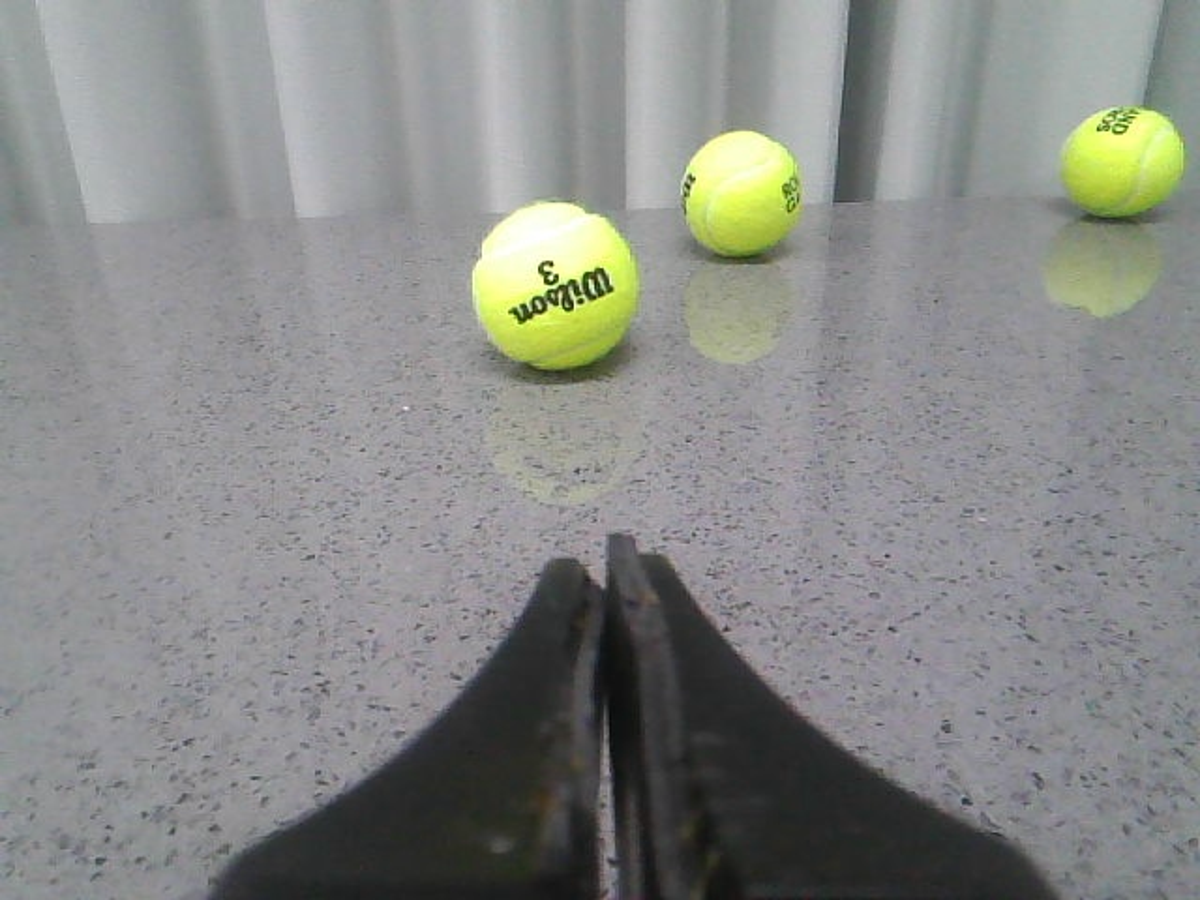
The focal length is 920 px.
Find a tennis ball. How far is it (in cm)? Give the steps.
Position in the image: (739, 192)
Edge pixels: (740, 132), (740, 255)
Span in pixels = 255 − 132 = 123 px
True span ≈ 6.5 cm
Depth = focal length × true span ÷ span in pixels = 920 × 6.5 ÷ 123 = 48.6 cm
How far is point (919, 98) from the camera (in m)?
0.62
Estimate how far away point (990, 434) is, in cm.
32.3
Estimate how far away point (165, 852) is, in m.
0.18
